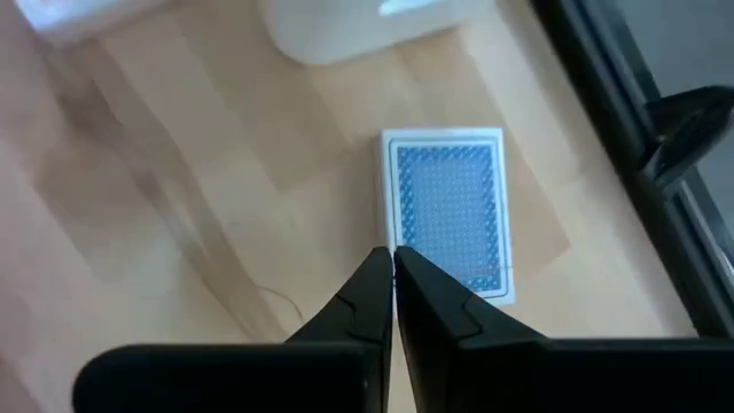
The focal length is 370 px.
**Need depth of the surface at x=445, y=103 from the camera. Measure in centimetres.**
The depth is 21.6 cm.

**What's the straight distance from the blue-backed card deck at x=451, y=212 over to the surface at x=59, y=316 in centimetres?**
It comes to 19.2 cm.

